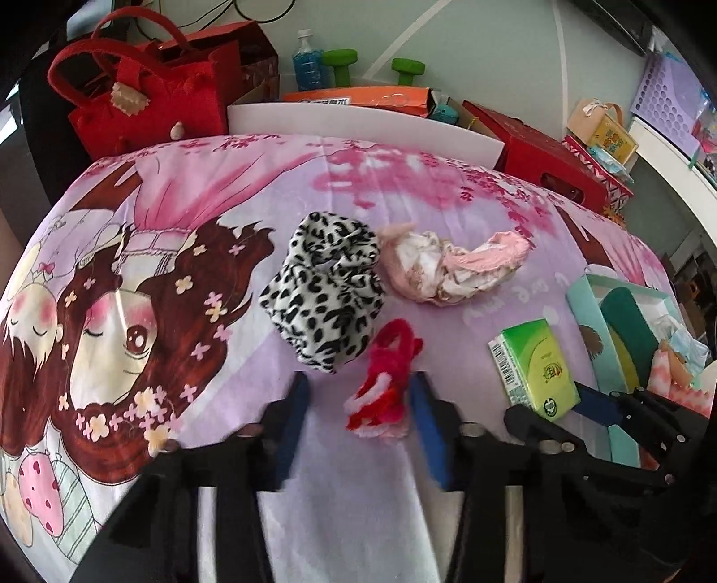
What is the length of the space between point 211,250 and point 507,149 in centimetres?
47.8

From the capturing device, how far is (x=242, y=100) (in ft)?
1.028

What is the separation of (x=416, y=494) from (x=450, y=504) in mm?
19

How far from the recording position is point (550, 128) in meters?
0.511

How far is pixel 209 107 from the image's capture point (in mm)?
252

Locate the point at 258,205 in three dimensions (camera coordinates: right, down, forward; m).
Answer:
(-0.079, -0.082, 0.201)

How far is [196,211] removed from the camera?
18.9 centimetres

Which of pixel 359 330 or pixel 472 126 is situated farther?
pixel 472 126

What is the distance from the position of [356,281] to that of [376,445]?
0.080 metres

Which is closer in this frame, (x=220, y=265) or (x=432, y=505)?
(x=432, y=505)

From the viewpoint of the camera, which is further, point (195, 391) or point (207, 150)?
point (207, 150)

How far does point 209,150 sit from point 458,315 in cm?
31.7

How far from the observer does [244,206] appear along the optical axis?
0.198 meters

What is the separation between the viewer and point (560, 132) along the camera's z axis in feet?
1.670

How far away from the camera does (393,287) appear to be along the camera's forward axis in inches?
6.73

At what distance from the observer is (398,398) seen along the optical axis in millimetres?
111

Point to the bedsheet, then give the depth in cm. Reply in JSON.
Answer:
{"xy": [336, 493], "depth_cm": 10.3}

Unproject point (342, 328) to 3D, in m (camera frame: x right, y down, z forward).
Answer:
(-0.006, 0.008, 0.105)

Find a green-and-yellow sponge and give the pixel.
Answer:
[627,332]
